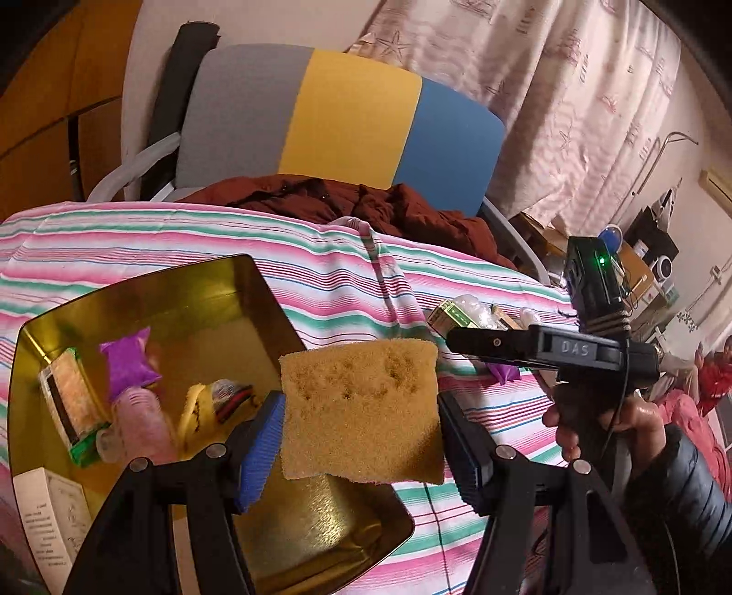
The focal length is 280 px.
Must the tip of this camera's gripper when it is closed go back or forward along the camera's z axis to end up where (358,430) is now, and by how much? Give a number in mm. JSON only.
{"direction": "back", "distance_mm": 25}

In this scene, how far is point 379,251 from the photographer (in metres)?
0.395

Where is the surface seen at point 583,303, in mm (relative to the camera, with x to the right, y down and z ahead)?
(178, -13, 171)

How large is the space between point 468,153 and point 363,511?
1.074m

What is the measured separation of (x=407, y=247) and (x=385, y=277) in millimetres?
128

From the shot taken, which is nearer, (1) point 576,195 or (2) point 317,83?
(2) point 317,83

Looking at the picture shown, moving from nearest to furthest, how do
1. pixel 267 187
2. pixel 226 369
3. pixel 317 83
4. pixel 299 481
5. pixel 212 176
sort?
pixel 299 481
pixel 226 369
pixel 267 187
pixel 317 83
pixel 212 176

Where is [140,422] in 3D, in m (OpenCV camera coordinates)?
(-0.152, 0.071, 0.143)

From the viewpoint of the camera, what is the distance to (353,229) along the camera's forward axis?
18.03 inches

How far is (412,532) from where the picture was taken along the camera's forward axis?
13.4 cm

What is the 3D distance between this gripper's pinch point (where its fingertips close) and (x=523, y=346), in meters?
0.097

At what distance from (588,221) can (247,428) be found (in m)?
1.845

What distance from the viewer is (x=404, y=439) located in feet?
0.328

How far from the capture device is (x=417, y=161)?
0.835m

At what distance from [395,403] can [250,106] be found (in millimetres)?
959

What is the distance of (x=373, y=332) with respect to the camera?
30.0 centimetres

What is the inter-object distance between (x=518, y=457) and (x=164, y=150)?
1005 millimetres

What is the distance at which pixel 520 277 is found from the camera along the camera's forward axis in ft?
1.763

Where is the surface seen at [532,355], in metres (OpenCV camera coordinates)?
(0.096, 0.020, 0.134)

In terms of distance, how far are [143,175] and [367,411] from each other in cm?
120.9

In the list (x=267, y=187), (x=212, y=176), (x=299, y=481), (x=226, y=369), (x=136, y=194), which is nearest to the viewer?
(x=299, y=481)

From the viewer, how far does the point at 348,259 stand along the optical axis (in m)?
0.380

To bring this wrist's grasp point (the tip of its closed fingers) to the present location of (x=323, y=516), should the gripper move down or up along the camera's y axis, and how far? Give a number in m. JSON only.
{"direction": "down", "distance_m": 0.112}

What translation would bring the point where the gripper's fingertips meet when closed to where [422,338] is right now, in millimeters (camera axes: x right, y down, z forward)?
(73, -14, 186)

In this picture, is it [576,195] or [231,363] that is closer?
[231,363]

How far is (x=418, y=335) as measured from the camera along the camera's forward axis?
31.9cm

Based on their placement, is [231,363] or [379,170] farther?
[379,170]
